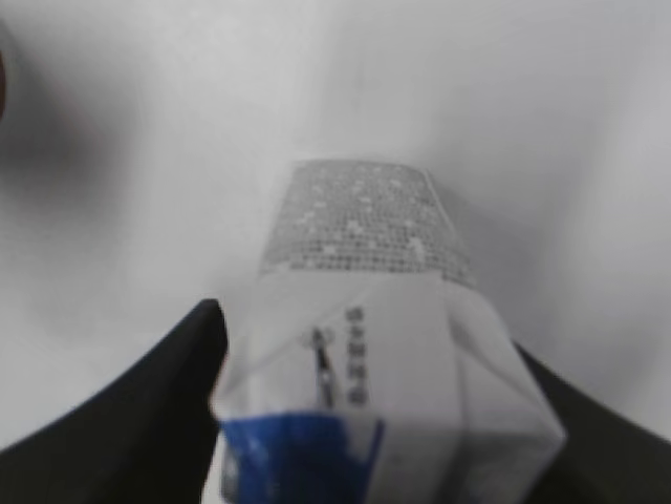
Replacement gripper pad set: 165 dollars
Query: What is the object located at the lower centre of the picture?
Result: A white and blue package with a grey patterned part
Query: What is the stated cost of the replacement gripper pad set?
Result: 165 dollars
Query: distance the point at (543, 21) and the carton at (356, 221)
Reply in plain English.
Result: Around 8.8 cm, point to point.
Query: closest to cam between the point at (611, 384) and the point at (180, 125)? Reply in plain English.
Result: The point at (180, 125), I think.
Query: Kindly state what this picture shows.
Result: The picture shows a close, slightly blurred view of a white and blue package between dark gripper fingers against a pale surface.
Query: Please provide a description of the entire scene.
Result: A white and blue package with a grey, finely patterned section is positioned between two dark gripper fingers at the bottom of the view. The background is a plain, pale surface with soft shadows. A small part of a dark brownish object is visible at the upper left edge, and the image is somewhat blurry.
